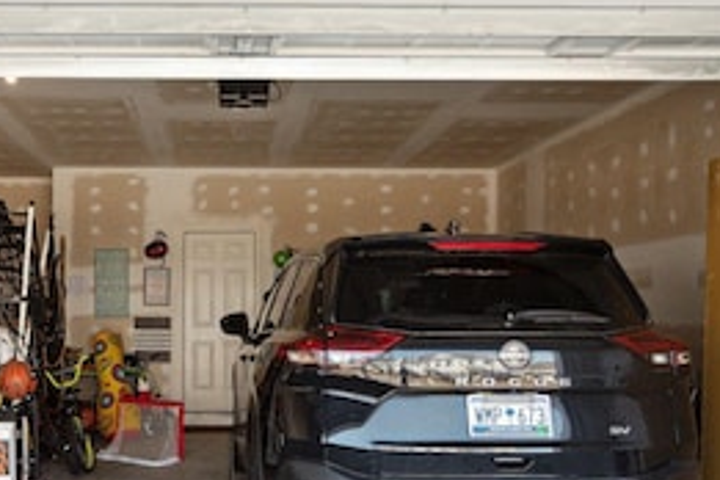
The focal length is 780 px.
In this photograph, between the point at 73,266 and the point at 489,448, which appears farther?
the point at 73,266

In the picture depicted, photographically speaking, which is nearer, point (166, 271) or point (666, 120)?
point (666, 120)

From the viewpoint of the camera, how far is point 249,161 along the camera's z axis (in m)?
8.12

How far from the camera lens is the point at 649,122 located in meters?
5.73

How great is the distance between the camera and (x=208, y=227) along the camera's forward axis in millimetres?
8401

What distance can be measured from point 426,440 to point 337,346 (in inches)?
16.8

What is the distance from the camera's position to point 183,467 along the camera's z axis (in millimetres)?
5981

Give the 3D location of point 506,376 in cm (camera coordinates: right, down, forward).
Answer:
(47, 47, 267)

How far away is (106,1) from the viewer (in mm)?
2719

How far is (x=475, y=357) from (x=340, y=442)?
532 millimetres

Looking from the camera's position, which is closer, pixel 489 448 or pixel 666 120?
pixel 489 448

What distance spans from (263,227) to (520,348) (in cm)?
603

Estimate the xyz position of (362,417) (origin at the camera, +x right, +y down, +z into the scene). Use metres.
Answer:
(0.00, 0.60, 2.59)

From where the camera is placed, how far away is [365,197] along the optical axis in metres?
8.67

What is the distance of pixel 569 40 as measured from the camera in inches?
137

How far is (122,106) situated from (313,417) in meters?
3.93

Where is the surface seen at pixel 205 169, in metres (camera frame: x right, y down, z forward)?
(-1.70, -0.74, 8.40)

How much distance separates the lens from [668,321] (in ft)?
17.1

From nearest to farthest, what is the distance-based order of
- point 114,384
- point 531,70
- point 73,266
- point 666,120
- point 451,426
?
point 451,426 < point 531,70 < point 666,120 < point 114,384 < point 73,266

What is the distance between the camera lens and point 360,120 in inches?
253

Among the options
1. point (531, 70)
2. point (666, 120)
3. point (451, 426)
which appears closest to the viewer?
point (451, 426)

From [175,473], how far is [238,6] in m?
4.03

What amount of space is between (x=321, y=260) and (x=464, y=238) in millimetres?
614
